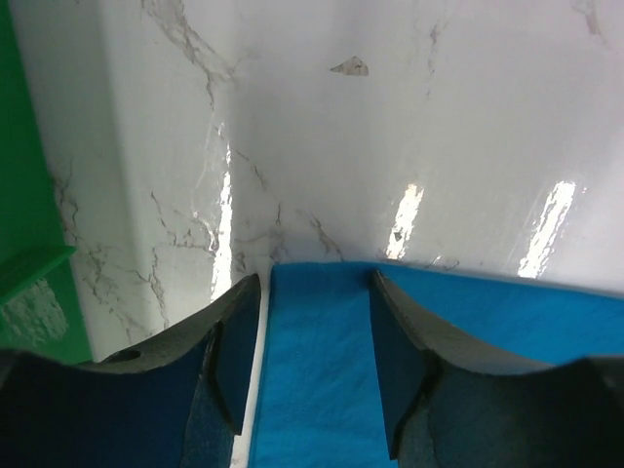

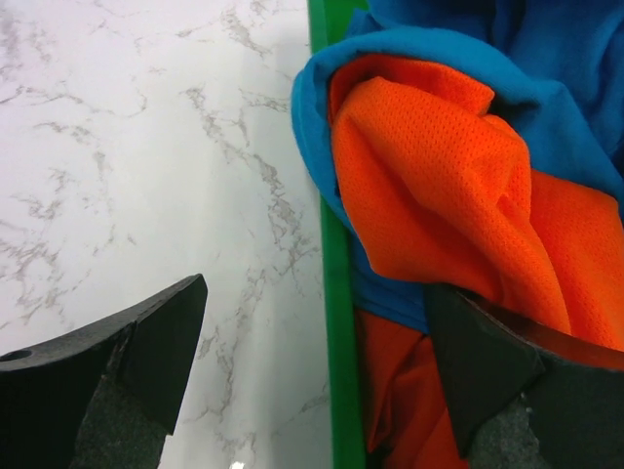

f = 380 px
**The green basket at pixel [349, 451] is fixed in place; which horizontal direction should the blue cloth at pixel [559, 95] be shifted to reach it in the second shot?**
left

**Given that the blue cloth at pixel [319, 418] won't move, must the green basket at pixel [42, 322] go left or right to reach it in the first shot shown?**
right

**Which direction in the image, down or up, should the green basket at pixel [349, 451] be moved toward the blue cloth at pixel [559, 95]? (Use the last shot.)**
up

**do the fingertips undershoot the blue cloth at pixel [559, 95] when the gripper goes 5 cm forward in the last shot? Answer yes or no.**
no

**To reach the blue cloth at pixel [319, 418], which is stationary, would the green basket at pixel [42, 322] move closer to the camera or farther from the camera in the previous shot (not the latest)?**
farther

